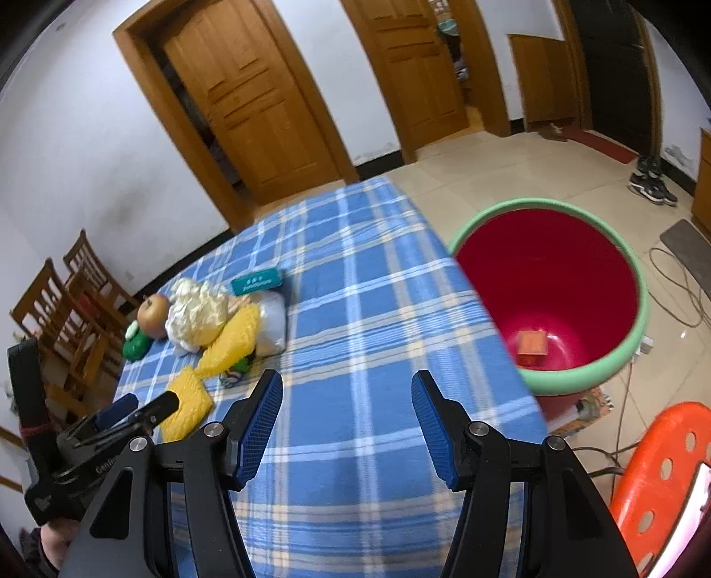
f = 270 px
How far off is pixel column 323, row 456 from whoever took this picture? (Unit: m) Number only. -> 0.17
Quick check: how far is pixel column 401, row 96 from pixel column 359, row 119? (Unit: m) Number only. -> 0.49
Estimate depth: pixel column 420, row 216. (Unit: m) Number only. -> 0.32
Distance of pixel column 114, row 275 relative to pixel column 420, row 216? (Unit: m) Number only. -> 2.63
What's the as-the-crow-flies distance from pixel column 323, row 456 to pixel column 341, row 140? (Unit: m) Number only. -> 1.82
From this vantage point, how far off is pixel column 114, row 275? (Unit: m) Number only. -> 1.78
